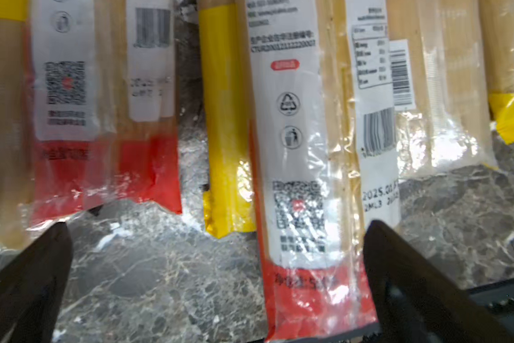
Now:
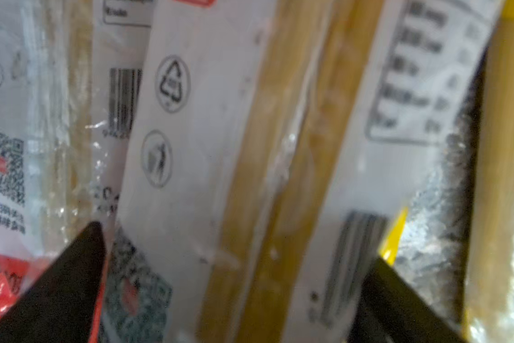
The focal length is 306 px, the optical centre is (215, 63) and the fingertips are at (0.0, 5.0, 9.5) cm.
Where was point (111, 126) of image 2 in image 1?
[138, 41]
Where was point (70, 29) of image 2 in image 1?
out of view
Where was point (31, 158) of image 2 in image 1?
[90, 72]
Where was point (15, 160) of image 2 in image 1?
[79, 75]
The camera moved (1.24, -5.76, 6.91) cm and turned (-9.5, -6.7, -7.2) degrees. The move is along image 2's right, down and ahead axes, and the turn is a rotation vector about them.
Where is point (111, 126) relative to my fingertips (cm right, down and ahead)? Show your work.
In image 1: (138, 41)
Lens distortion: small
Without the rotation = (138, 41) rotated by (9.5, 6.7, 7.2) degrees = (180, -17)
Parallax in y = -17 − 126 = -143 px
Pixels from centre = -17 − 63 = -80 px
Depth = (focal length × move down − pixels from centre × move ahead) / parallax = (306 × (-5.76) − (-80) × 6.91) / (-143) = (-1762.56 − (-552.8)) / (-143) = -1209.76 / (-143) = 8.5 cm
Right of the camera = (x − centre x) × depth / focal length = (111 − 215) × 8.5 / 306 = -2.9 cm
Down from the camera = (y − centre y) × depth / focal length = (126 − 63) × 8.5 / 306 = 1.8 cm
From the fingertips = (right, down, depth) − fingertips = (-2.9, 1.8, 8.5) − (0.0, 5.0, 9.5) = (-2.9, -3.2, -1.0) cm
Would the fingertips close on that exact spot? no
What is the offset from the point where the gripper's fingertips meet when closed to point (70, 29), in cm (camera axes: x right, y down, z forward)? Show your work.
In image 1: out of view, so can't triangulate
Depth ≈ 8.7 cm
Right of the camera = (x − centre x) × depth / focal length = (70 − 215) × 8.7 / 306 = -4.1 cm
Down from the camera = (y − centre y) × depth / focal length = (29 − 63) × 8.7 / 306 = -1.0 cm
From the fingertips = (right, down, depth) − fingertips = (-4.1, -1.0, 8.7) − (0.0, 5.0, 9.5) = (-4.1, -6.0, -0.8) cm
Would the fingertips close on that exact spot? no
